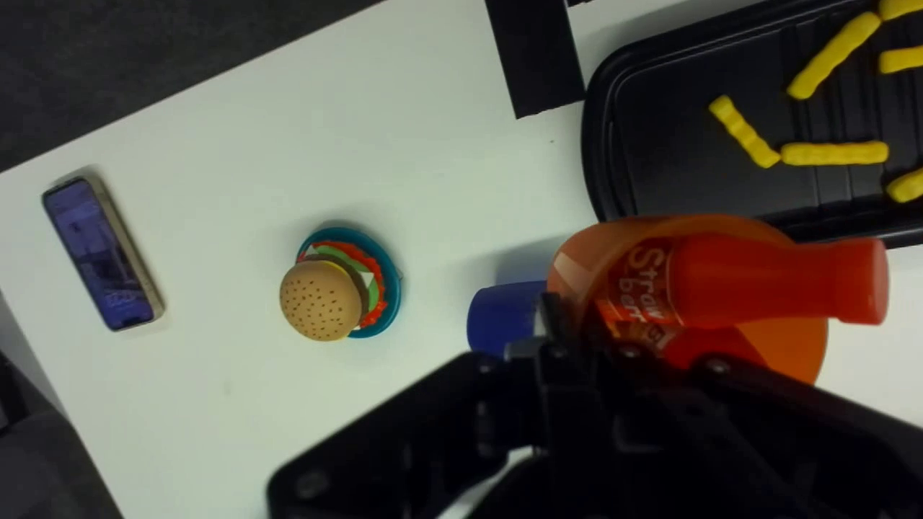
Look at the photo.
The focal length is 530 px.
distance camera the phone
Roughly is fine. Tell me briefly. The phone appears at a camera distance of 506 millimeters.
What's the physical length of the phone? Roughly is fine. Tell me briefly. The estimated length of the phone is 149 millimeters.
